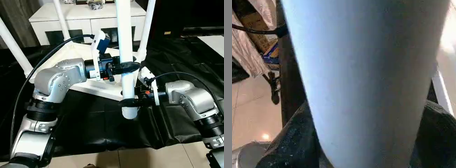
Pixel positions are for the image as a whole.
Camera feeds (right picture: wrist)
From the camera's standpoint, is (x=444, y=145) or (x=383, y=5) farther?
(x=444, y=145)

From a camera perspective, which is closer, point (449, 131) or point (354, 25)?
point (354, 25)

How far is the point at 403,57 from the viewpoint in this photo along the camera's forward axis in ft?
0.15

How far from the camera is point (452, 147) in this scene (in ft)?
0.20

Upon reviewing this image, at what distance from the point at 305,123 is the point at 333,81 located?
0.101 ft

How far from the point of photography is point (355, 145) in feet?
0.20

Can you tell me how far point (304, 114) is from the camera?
7.9cm

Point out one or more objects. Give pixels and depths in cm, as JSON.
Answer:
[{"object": "leg", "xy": [364, 87], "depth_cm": 4.9}]

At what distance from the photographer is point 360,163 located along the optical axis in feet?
0.21

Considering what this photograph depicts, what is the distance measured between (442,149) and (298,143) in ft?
0.18

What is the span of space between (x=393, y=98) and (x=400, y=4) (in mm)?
25

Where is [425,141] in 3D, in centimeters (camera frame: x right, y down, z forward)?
(3.4, 2.4, 7.3)

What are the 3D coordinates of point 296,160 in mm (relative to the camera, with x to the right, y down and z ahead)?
(-16, 26, 60)

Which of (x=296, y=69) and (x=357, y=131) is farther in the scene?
(x=296, y=69)

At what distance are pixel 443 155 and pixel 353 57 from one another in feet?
0.17

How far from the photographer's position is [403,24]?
41 mm

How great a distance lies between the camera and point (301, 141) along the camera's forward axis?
0.217 feet

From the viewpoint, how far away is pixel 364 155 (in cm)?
6.3
